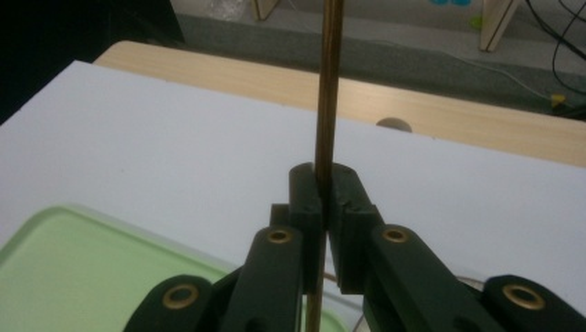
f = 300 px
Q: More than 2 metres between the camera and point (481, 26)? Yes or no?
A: No
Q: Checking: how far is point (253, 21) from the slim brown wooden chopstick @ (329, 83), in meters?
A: Approximately 1.425 metres
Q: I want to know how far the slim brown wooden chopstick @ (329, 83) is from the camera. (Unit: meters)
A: Approximately 0.088 metres
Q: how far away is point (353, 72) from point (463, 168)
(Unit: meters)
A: Approximately 1.026 metres
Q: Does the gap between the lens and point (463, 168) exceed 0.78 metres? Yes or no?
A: No
